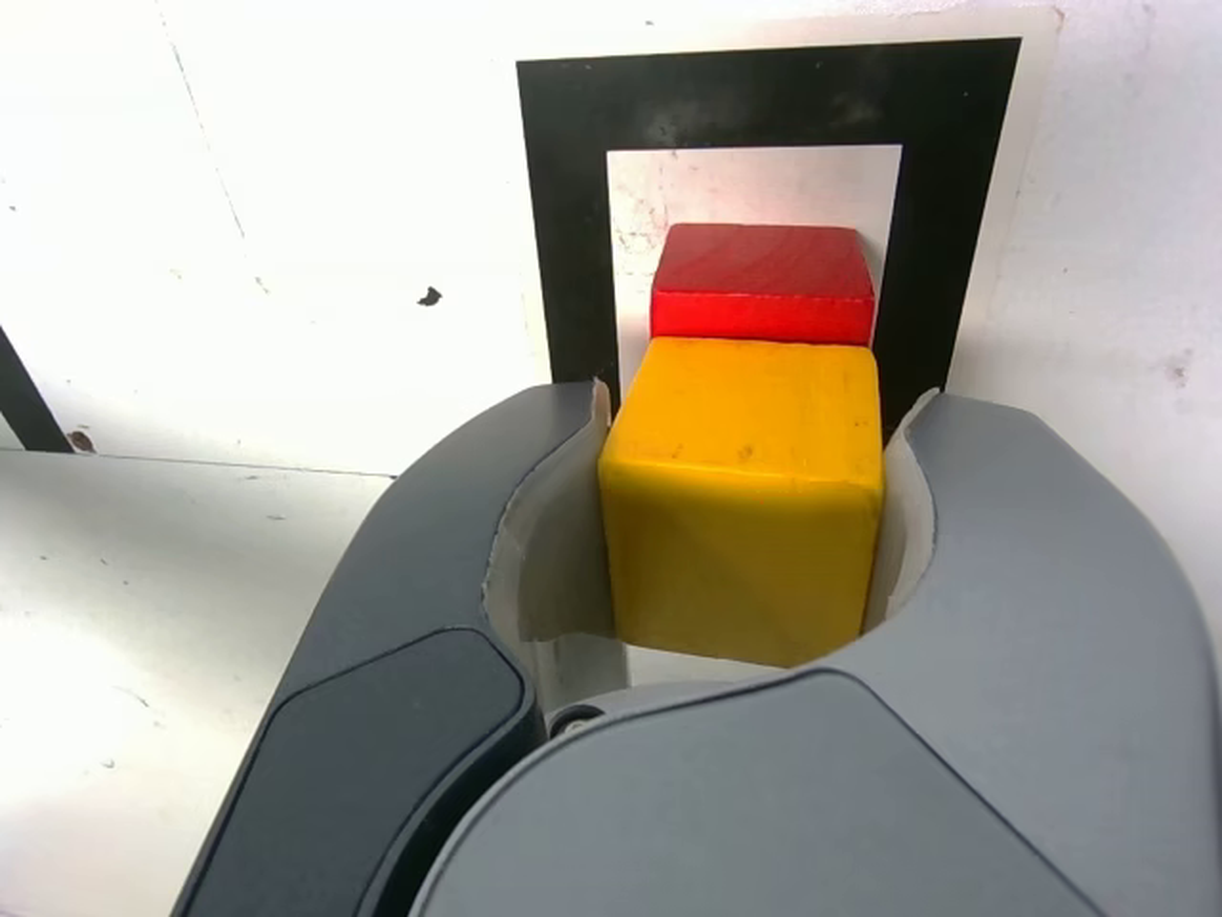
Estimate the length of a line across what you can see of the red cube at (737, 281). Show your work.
True size ~ 3.9 cm
Endpoints: (656, 278), (872, 287)
Size in pixels = sqrt((872 - 656)**2 + (287 - 278)**2) = 216 px
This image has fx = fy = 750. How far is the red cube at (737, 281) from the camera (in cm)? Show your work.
Distance from the camera = focal length * true size / size in pixels = 750 * 3.9 / 216 = 13.5 cm
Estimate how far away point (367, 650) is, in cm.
7.5
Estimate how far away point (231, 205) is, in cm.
18.5
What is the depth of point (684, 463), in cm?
10.5
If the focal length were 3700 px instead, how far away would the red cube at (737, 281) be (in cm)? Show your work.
Distance from the camera = focal length * true size / size in pixels = 3700 * 3.9 / 216 = 66.8 cm
